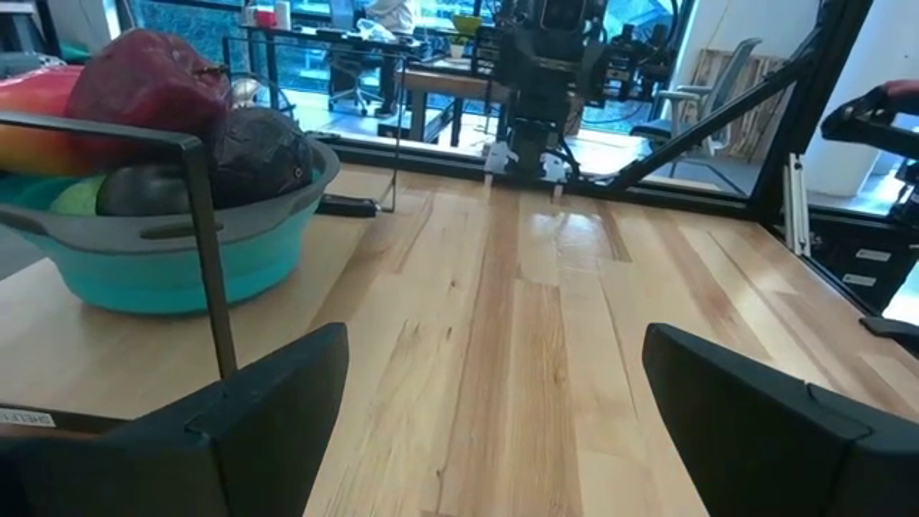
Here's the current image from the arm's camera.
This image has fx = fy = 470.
I'm aiming for the bowl @ <174, 250>: left or right from here?

left

What's the approach distance from the fingertips to the maroon fruit @ <151, 78>?

15.4 cm

Determine if the maroon fruit @ <151, 78> is positioned left of the end effector.

yes

How far away from the viewer does the bowl @ <174, 250> sit?

20.8 cm

